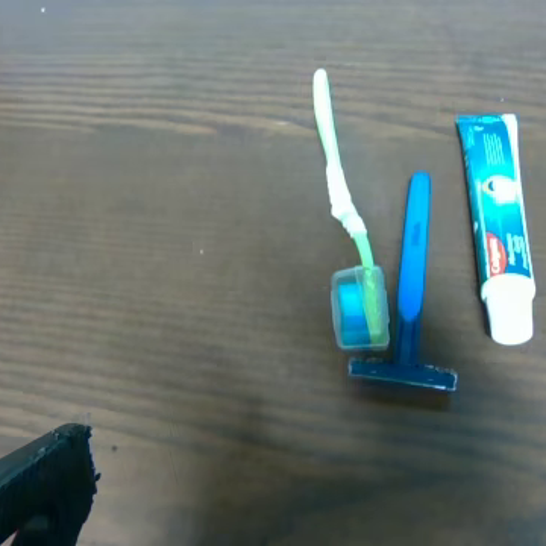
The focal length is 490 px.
Q1. Aligning with the toothpaste tube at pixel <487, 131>. Lateral correction? Vertical correction, in inches?
A1. I'd say 3.5 inches right and 1.0 inches up.

Q2. Find which of the blue razor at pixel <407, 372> and the toothbrush at pixel <342, 207> is closer to the robot's fingertips.
A2. It would be the blue razor.

